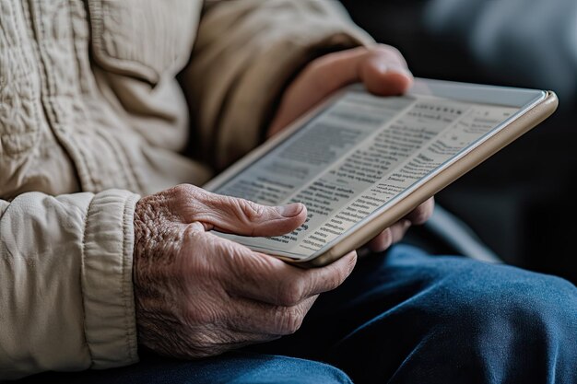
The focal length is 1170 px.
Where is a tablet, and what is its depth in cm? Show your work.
Location: (375, 158)
Endpoints: (220, 233), (552, 92)
Apparent size = √((552 − 220)² + (233 − 92)²) = 361 px
Real size ≈ 22.0 cm
Depth = focal length × real size / apparent size = 1170 × 22.0 / 361 = 71.3 cm
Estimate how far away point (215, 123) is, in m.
0.894
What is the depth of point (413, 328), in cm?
69.4
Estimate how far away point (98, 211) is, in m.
0.648
